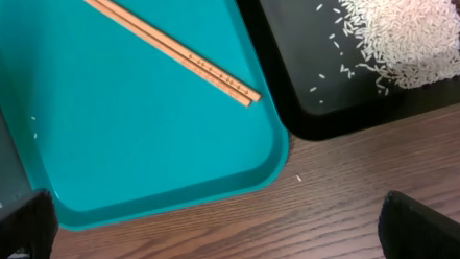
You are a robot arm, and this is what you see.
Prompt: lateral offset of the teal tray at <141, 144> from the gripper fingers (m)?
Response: Should be 0.077 m to the left.

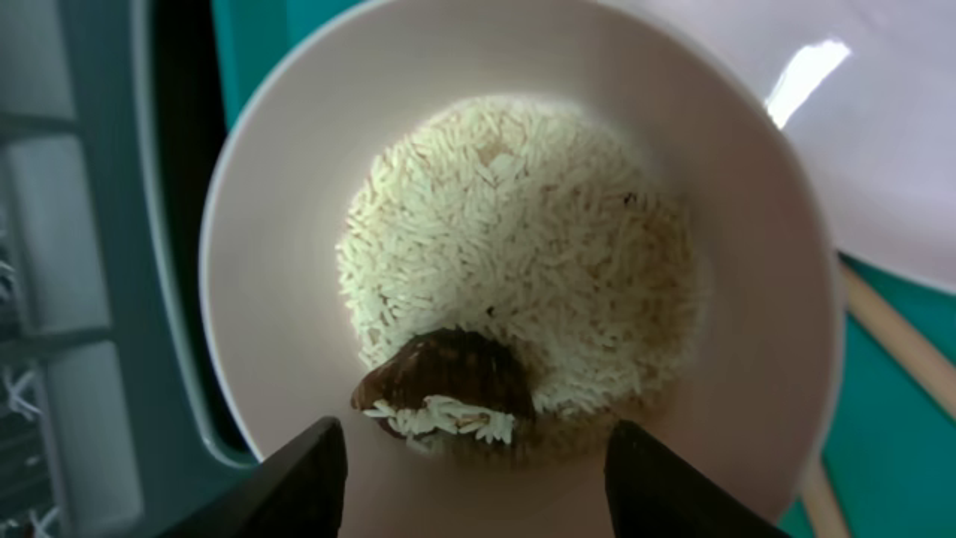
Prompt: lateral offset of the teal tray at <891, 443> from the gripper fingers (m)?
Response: Should be 0.095 m to the right.

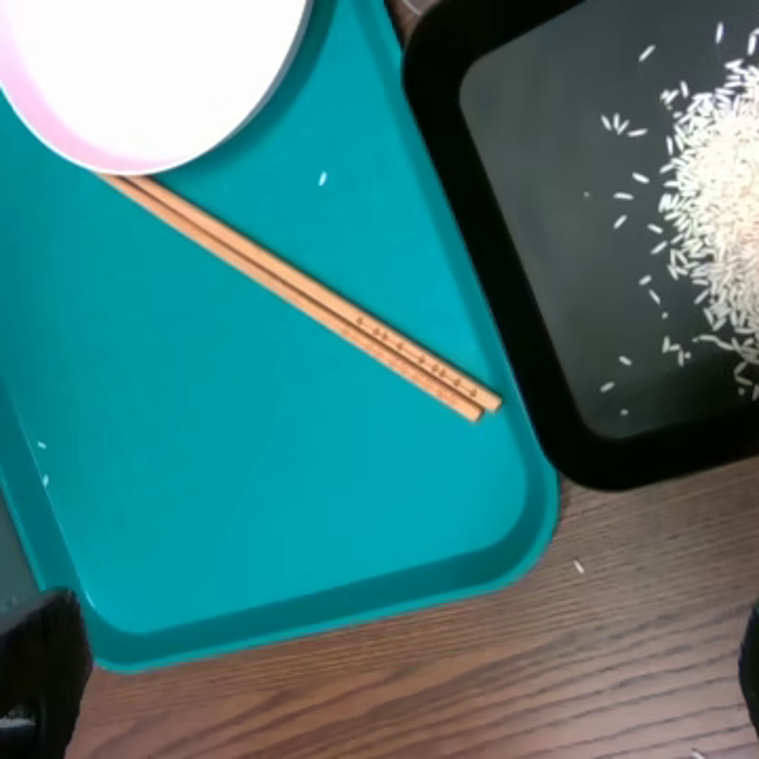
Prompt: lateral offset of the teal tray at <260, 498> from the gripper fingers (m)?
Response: Should be 0.077 m to the left.

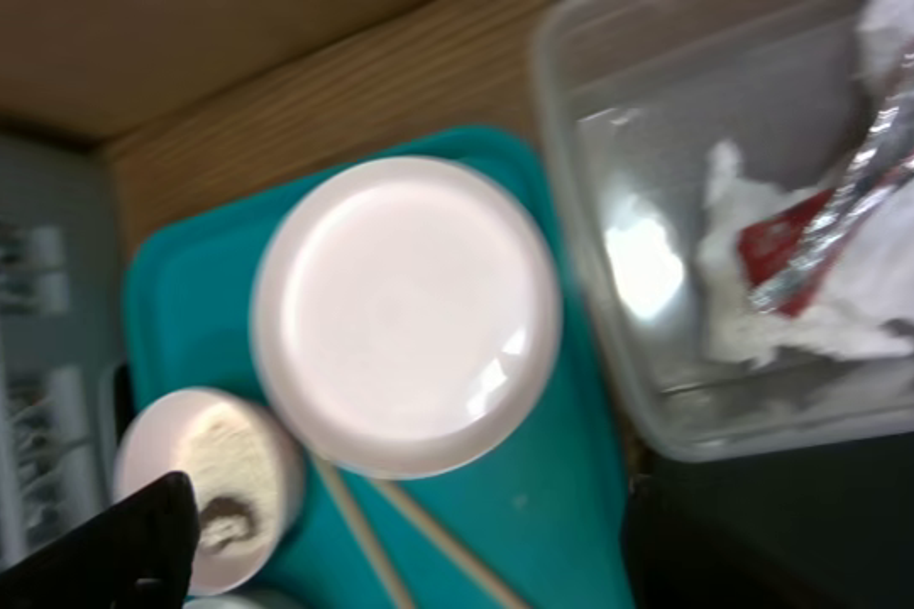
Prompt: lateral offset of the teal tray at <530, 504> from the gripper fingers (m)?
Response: Should be 0.068 m to the right.

